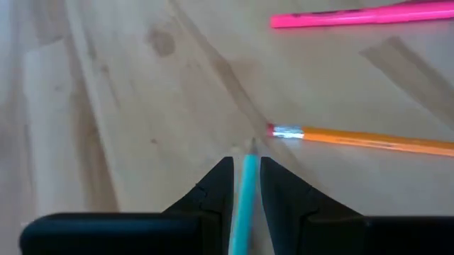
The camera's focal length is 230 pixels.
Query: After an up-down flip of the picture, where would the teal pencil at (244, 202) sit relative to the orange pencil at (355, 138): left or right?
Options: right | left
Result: left
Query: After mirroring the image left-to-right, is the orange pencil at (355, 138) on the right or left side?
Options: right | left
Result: left
